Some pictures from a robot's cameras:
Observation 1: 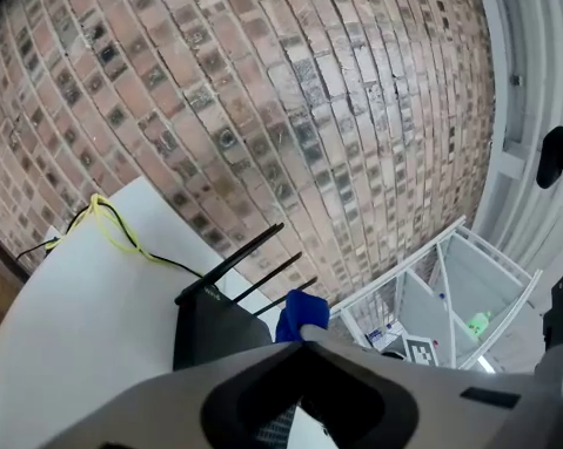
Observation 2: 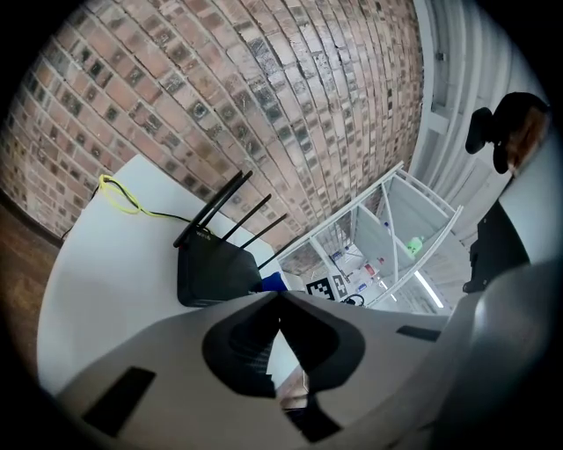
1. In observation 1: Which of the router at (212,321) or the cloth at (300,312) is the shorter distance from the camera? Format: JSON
{"estimate": "cloth"}
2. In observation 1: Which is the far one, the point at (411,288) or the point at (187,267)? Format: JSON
{"estimate": "point at (411,288)"}
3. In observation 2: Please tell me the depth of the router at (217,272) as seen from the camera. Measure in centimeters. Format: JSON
{"estimate_cm": 25.9}
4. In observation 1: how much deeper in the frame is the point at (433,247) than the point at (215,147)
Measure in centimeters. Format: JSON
{"estimate_cm": 41.8}
